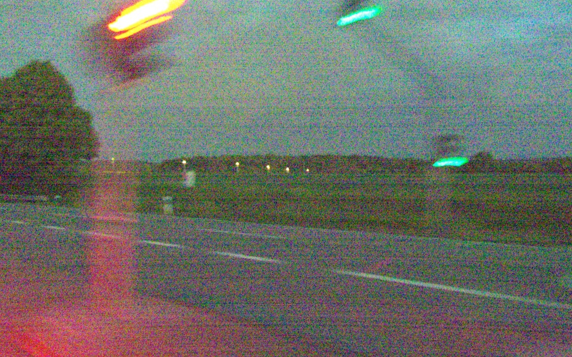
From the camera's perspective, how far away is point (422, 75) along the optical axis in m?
14.6

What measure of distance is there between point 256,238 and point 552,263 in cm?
713

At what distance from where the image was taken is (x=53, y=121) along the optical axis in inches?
1570

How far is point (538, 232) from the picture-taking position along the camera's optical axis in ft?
43.1

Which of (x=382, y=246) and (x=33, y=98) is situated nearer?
(x=382, y=246)

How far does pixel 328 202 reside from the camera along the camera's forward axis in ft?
74.4

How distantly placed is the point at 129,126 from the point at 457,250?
8.76m

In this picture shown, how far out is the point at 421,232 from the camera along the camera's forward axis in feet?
53.8

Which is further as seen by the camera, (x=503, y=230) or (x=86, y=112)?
(x=86, y=112)

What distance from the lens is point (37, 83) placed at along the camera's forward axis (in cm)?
4043

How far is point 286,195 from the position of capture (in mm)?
25281

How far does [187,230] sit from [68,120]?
112ft

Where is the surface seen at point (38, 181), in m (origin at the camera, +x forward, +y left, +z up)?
(42.38, 23.57, -0.33)

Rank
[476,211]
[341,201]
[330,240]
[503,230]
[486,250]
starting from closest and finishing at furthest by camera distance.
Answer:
[486,250], [330,240], [503,230], [476,211], [341,201]

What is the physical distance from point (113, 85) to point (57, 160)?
4077 centimetres

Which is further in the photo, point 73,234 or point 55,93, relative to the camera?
point 55,93

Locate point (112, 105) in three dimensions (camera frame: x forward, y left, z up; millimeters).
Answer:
(4349, 1694, 694)

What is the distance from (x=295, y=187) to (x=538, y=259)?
21466mm

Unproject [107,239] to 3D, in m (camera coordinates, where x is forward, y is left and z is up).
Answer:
(11.61, 4.63, -1.55)

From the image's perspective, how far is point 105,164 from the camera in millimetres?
4384

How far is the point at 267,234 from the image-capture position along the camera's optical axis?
46.6 ft

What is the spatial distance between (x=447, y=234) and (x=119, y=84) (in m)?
12.6

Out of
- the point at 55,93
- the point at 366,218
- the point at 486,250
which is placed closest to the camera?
the point at 486,250
